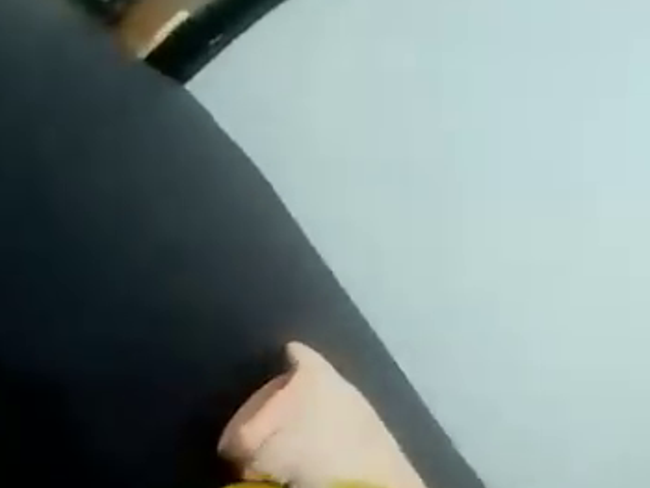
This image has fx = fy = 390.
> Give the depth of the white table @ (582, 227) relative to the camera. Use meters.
Roughly 0.49 m from the viewpoint.
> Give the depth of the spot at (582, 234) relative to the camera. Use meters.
Roughly 0.50 m from the viewpoint.
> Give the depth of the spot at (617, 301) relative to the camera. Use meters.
Roughly 0.49 m from the viewpoint.
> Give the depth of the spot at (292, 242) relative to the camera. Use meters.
Roughly 0.44 m from the viewpoint.
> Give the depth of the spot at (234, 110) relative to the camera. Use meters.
Roughly 0.55 m from the viewpoint.
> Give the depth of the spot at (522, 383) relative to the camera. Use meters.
Roughly 0.52 m from the viewpoint.
